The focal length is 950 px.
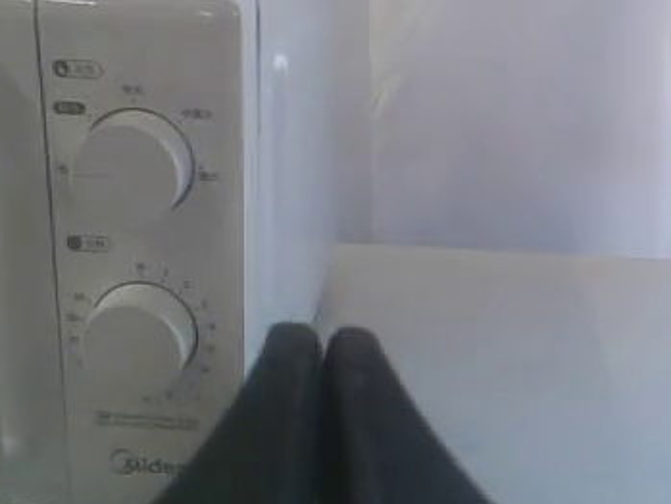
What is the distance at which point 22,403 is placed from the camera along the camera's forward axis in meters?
0.41

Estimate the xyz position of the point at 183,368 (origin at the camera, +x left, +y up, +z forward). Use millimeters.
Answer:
(62, -47, 392)

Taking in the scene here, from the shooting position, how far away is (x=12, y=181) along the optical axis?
1.216ft

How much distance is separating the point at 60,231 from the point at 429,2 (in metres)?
0.47

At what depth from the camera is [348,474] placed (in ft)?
0.28

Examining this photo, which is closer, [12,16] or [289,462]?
[289,462]

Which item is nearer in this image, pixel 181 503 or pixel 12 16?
pixel 181 503

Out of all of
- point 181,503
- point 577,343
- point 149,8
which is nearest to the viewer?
point 181,503

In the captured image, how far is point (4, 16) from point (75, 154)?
5.8 centimetres

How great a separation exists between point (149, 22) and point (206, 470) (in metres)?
0.28

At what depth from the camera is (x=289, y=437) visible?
0.09 meters

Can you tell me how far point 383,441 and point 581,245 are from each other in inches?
29.72

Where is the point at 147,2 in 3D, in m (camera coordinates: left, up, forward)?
(0.069, 0.091, 0.340)

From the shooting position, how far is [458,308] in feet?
2.21

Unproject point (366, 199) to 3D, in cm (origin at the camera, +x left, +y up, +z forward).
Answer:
(-2.7, 4.6, 82.0)

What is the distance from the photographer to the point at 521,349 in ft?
2.03

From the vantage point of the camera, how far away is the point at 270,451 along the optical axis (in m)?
0.09

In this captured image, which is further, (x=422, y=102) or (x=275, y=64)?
(x=422, y=102)

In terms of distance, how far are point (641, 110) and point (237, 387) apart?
500mm

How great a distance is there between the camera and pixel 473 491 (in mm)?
85

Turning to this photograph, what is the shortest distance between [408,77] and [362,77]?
0.04 metres

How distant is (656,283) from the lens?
71.0 cm

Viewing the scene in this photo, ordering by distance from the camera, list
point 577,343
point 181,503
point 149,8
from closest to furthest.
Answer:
point 181,503 < point 149,8 < point 577,343
